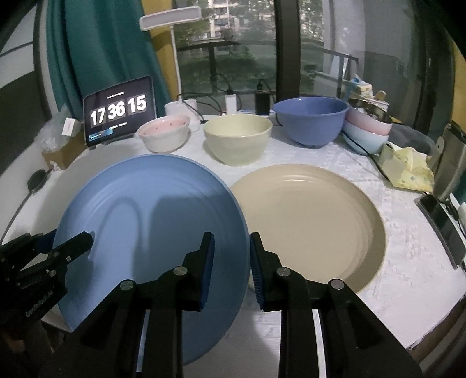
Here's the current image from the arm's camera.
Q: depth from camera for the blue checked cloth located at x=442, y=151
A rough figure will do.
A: There isn't a blue checked cloth in this view.
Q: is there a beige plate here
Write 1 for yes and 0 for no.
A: 1
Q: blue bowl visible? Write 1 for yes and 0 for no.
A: 1
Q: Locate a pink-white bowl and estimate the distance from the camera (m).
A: x=164, y=136, 0.32 meters
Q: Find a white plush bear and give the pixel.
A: There isn't a white plush bear in this view.
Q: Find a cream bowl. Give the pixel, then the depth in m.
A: x=237, y=137, 0.26 meters
